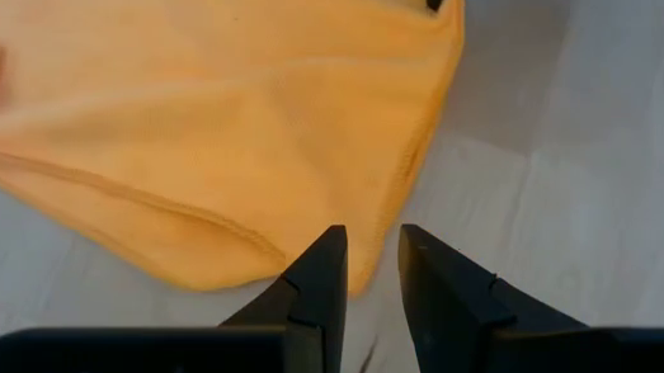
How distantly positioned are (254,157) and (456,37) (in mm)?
124

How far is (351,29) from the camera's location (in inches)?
8.88

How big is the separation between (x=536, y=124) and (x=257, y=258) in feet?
0.51

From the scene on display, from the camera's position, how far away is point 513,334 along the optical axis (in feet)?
0.18

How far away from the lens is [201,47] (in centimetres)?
23.3

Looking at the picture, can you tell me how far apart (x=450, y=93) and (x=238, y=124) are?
113 mm

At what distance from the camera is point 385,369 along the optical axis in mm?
182

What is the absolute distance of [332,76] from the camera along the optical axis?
21.3 centimetres

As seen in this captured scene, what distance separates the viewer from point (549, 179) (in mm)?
200

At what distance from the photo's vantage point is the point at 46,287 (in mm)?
205

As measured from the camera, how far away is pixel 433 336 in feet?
0.25

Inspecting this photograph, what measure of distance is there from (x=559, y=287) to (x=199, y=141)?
0.19m

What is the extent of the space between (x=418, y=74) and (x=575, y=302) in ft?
0.43

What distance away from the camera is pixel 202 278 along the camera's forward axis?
19.4 centimetres

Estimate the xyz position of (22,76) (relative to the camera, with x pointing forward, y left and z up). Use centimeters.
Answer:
(24.3, 18.7, 6.6)

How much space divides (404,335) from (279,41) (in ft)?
0.55

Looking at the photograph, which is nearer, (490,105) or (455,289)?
(455,289)

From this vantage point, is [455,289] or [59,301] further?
[59,301]

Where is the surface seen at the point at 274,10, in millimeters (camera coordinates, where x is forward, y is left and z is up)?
(236, 33, 102)

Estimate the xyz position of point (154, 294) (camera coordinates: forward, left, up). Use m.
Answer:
(0.199, 0.086, -0.053)

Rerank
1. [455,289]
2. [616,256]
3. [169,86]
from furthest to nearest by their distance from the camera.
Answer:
1. [169,86]
2. [616,256]
3. [455,289]

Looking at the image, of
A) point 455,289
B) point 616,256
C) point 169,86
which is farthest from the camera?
point 169,86
